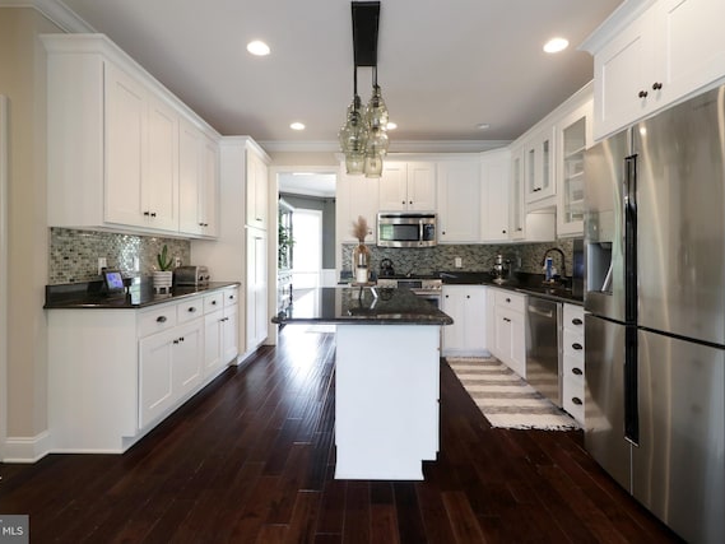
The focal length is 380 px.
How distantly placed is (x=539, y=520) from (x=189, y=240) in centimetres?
402

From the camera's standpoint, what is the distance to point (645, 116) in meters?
1.98

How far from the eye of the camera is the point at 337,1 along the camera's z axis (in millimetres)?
2305

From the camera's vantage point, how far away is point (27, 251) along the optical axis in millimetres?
2137

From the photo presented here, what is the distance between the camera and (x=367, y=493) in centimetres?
192

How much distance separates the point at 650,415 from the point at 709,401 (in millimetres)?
317

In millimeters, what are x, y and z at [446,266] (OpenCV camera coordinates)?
(1133, -71, 5183)

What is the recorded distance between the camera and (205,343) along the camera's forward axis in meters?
3.30

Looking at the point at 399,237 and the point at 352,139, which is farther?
the point at 399,237

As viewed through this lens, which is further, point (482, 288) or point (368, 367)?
point (482, 288)

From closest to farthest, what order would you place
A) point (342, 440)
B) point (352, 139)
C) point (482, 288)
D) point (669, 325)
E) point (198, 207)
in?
point (669, 325)
point (342, 440)
point (352, 139)
point (198, 207)
point (482, 288)

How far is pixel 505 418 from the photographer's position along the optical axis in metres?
2.88

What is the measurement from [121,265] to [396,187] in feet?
10.4

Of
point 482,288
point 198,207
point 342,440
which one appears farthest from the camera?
point 482,288

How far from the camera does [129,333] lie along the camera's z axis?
2.26 meters

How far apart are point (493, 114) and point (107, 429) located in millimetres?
4426

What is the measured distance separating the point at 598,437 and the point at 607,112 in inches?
74.6

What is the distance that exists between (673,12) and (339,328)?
7.13 feet

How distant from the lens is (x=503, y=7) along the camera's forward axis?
7.87 ft

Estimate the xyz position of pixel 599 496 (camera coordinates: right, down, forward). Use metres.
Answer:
(1.20, 1.13, 1.96)

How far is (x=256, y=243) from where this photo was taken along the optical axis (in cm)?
468

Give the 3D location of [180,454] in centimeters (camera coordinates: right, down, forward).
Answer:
(-112, 112, 228)
